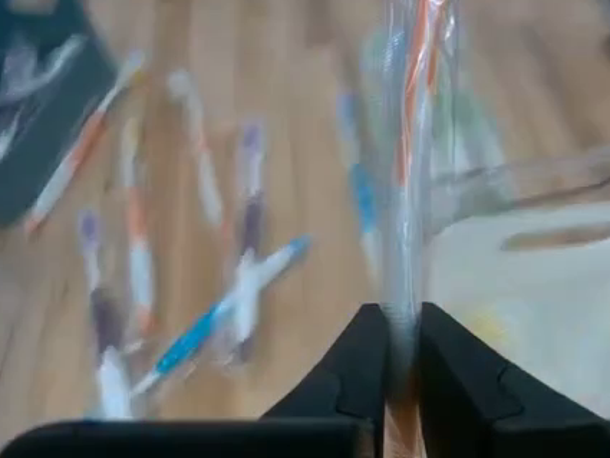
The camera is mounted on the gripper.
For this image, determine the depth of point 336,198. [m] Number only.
0.323

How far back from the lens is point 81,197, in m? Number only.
0.376

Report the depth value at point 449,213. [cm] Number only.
29.3

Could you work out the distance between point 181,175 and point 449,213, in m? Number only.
0.202

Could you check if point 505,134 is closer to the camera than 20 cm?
nope

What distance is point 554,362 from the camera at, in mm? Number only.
233

